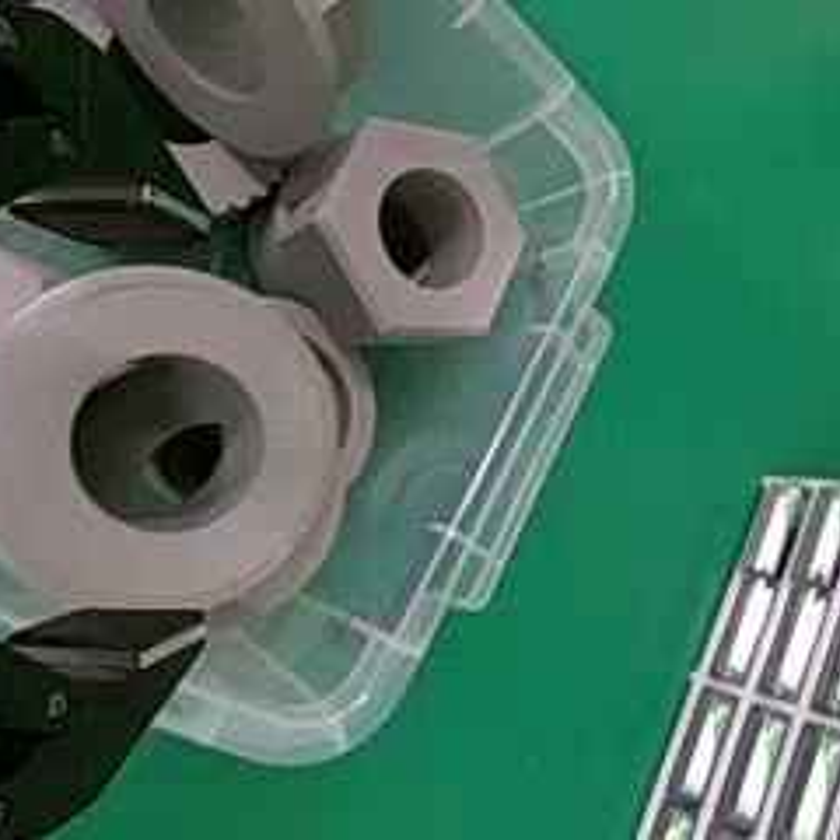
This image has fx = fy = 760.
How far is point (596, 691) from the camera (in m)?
0.50
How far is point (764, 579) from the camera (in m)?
0.54
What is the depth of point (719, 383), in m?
0.57
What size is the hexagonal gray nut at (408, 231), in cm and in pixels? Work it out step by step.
True size ≈ 12.3 cm
Endpoints: (253, 231), (523, 231)
Size in pixels = 523 − 253 = 270 px
